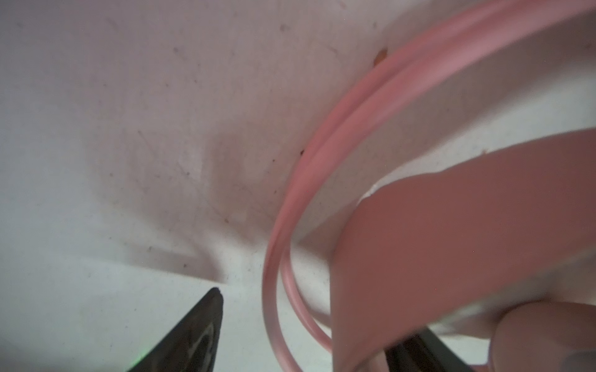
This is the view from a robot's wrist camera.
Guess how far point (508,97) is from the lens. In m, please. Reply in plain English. The distance from the camera to point (508,97) is 0.073 meters.
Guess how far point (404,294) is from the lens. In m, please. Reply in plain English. The distance from the camera to point (404,294) is 0.062 meters.
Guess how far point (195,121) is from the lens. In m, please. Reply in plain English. The distance from the camera to point (195,121) is 0.070 meters.
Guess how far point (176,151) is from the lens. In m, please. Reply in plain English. The distance from the camera to point (176,151) is 0.074 meters.
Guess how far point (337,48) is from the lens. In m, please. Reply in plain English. The distance from the camera to point (337,48) is 0.063 meters.
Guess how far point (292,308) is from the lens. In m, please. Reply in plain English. The distance from the camera to point (292,308) is 0.117 meters.
